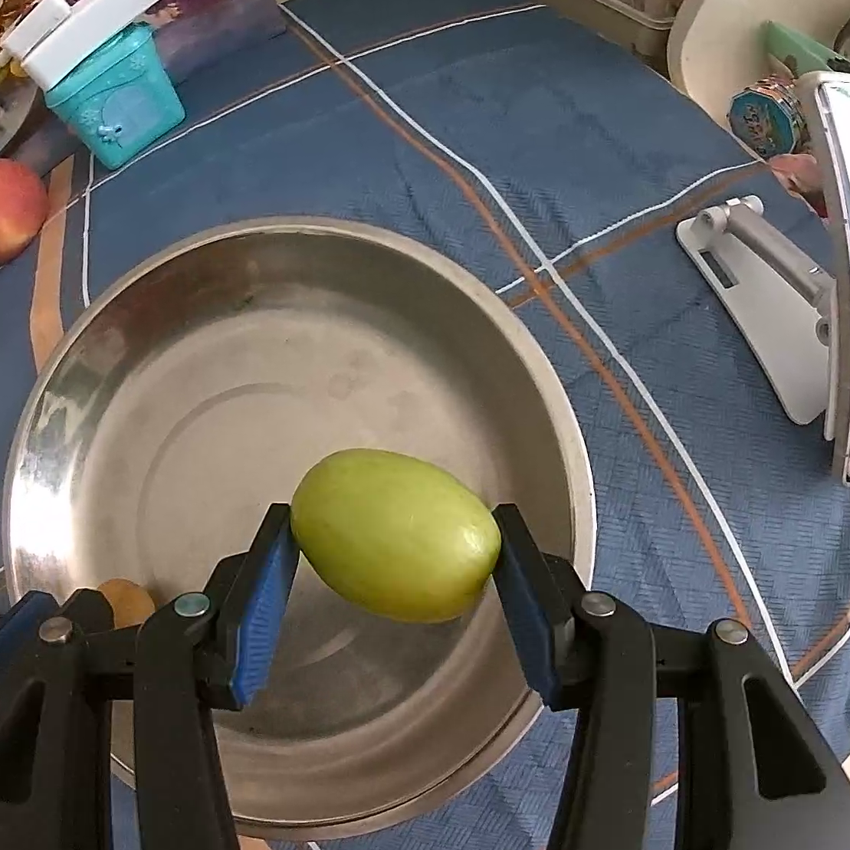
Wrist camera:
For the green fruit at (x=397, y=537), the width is 0.047 metres.
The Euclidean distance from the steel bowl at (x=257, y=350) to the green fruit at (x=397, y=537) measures 0.125 metres.
